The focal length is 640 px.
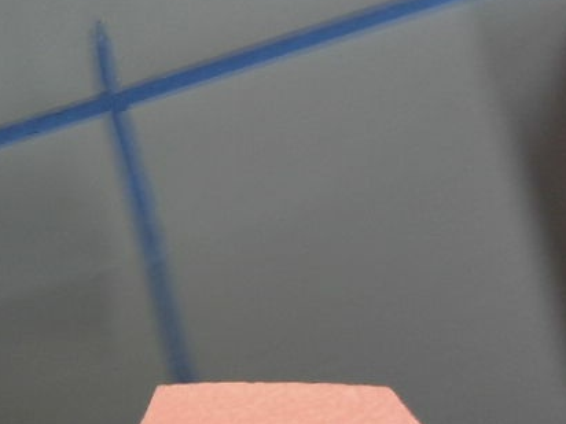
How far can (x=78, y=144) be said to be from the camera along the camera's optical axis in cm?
32.1

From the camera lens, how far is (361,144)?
0.326 m

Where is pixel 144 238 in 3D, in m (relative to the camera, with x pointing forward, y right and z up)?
(0.322, -0.070, -0.013)

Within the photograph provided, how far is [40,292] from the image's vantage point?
1.050 ft

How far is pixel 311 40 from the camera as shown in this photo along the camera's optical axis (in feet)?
1.067

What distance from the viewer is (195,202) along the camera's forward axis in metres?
0.323

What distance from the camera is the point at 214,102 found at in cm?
32.3

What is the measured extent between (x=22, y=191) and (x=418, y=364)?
0.219m

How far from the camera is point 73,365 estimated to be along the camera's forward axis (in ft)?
1.052

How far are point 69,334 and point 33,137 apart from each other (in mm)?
103

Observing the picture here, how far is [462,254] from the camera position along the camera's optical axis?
328mm

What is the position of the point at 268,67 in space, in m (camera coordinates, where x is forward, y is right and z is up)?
(0.324, -0.007, 0.074)

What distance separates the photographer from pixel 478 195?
328 mm

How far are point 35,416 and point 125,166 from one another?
5.33 inches

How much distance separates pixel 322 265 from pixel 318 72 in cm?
9.8

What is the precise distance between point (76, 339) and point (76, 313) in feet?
0.043

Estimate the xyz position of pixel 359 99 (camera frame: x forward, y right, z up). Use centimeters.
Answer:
(32.6, 3.8, 5.7)

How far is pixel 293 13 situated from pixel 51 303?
0.635 feet
